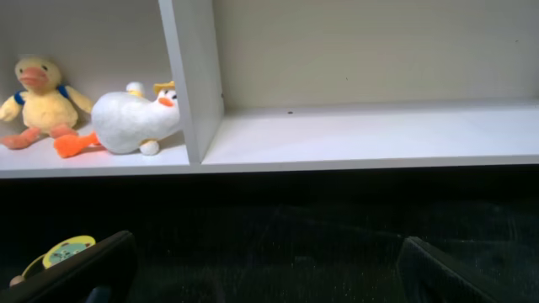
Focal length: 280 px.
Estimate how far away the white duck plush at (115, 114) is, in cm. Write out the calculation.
Actual size ≈ 7.5 cm
Edges: (115, 91), (117, 153)
Apparent size = √((117 - 115)² + (153 - 91)²) = 62 px
Depth = focal length · actual size / apparent size = 280 · 7.5 / 62 = 33.9 cm
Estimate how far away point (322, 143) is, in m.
0.348
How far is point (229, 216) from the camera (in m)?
0.380
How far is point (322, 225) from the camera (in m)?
0.354
